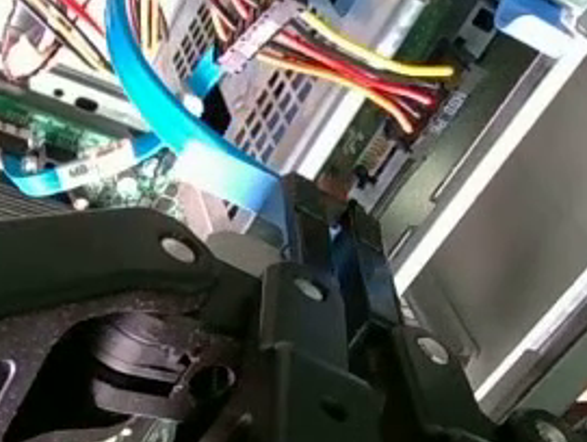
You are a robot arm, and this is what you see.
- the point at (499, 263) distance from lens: 11.2 inches.
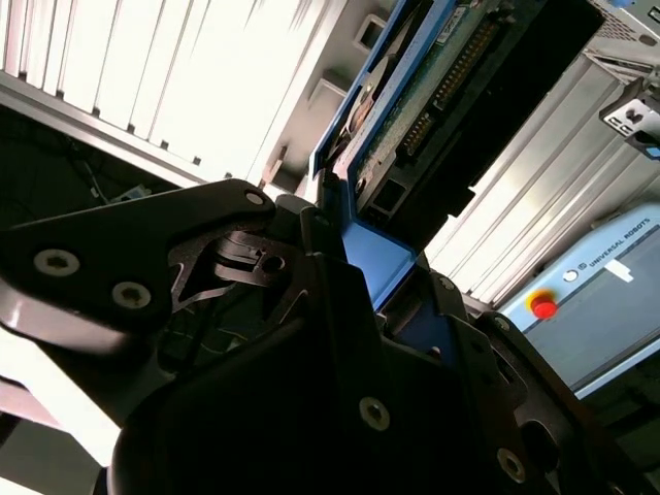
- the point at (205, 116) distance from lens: 17.7 inches.
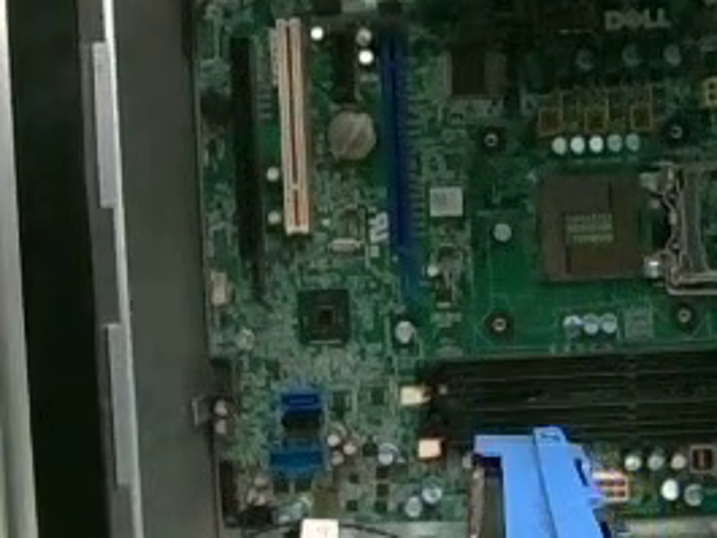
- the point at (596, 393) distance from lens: 16.7 inches.
